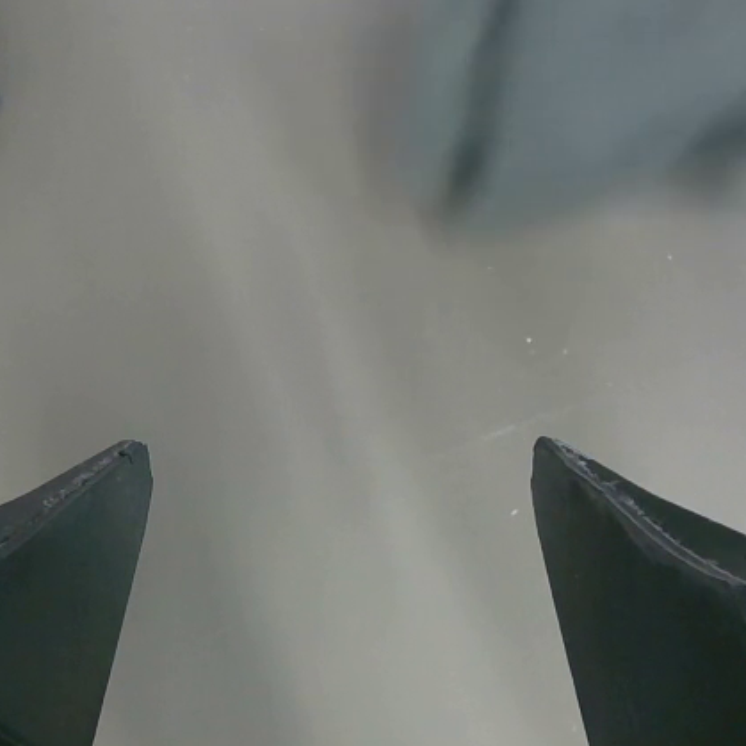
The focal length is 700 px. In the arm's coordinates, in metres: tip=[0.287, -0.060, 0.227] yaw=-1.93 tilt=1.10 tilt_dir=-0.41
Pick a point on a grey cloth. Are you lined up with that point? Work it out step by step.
Grey cloth: at (586, 64)
Spot straight below the gripper: (303, 497)
Offset right in the picture ≈ 0.168 m
Offset up in the picture ≈ 0.254 m
Picture right, in the arm's axes = (cos(yaw), sin(yaw)) = (cos(-1.93), sin(-1.93)) = (-0.352, -0.936)
Picture up, in the arm's axes = (-sin(yaw), cos(yaw)) = (0.936, -0.352)
Move = offset right × picture right + offset up × picture up = 0.168 × (-0.352, -0.936) + 0.254 × (0.936, -0.352) = (0.179, -0.247) m
Target = tip + move = (0.287, -0.060) + (0.179, -0.247) = (0.466, -0.307) m
Distance to move = √(0.179² + (-0.247)²) = 0.305 m
Lined up (within 0.02 m)? 0.305 ≥ 0.02, so no
